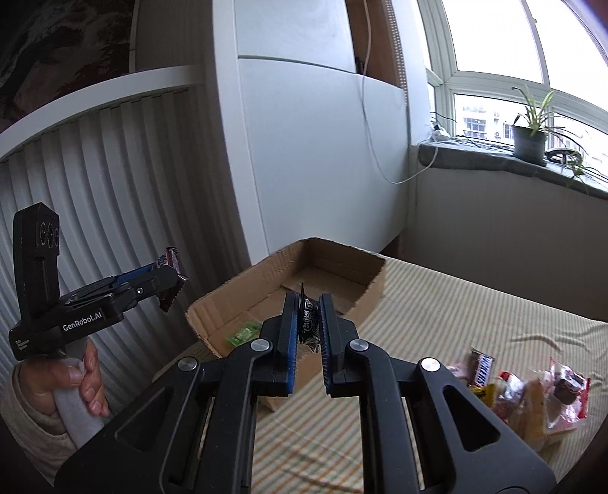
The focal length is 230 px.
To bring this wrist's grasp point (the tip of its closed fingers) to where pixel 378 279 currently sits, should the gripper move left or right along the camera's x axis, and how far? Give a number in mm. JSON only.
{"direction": "right", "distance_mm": 98}

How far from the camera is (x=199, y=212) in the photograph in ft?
1.339

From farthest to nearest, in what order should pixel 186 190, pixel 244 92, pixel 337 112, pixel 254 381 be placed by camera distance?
pixel 337 112
pixel 186 190
pixel 244 92
pixel 254 381

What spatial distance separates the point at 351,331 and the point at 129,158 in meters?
0.406

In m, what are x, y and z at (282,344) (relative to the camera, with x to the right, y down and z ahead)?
(-0.008, 0.037, 0.077)

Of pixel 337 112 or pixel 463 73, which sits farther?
pixel 463 73

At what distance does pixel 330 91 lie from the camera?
0.396 m

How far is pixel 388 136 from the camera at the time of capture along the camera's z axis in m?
0.595

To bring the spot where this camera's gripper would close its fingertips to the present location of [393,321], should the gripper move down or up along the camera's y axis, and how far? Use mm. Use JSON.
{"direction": "down", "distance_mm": 80}

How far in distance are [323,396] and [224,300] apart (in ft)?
0.637

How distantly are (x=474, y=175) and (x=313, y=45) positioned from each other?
0.599 meters

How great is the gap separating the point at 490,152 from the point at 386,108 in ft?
1.221

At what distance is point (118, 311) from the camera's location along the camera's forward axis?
104 mm

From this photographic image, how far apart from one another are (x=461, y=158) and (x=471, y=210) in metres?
0.173

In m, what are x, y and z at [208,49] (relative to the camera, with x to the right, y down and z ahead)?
(-0.131, -0.260, 0.218)

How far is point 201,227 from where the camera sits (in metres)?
0.418

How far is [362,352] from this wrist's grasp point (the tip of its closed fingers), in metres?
0.062

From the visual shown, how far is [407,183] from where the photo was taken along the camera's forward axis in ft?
2.500

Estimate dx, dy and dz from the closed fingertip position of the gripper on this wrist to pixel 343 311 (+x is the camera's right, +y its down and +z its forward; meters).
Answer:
(0.055, 0.068, 0.202)

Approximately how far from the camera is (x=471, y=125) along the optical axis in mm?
1045

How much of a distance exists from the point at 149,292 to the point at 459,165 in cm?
81.6

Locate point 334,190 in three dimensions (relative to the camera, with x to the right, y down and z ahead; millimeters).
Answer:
(61, -104, 480)

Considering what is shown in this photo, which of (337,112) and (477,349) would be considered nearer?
(477,349)

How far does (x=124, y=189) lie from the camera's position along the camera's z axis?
0.298m

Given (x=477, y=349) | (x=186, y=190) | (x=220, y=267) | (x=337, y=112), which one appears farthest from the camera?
(x=220, y=267)

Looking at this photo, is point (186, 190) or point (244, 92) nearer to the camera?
point (244, 92)

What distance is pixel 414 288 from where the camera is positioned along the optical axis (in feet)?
1.173
